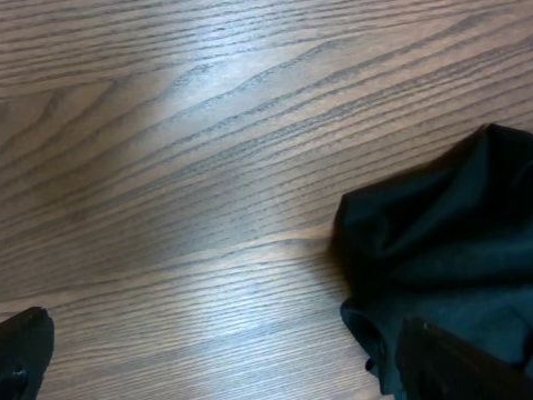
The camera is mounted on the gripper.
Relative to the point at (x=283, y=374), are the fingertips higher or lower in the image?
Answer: The fingertips are higher in the image.
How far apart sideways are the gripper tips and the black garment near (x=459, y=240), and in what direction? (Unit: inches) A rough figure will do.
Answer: The lateral move that lines the hand up with the black garment near (x=459, y=240) is 6 inches to the right.
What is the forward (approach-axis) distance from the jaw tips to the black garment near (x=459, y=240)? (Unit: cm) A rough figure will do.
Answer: The axial distance from the jaws to the black garment near (x=459, y=240) is 12 centimetres.
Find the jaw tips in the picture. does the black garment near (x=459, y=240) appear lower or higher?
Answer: The black garment near (x=459, y=240) is higher in the picture.
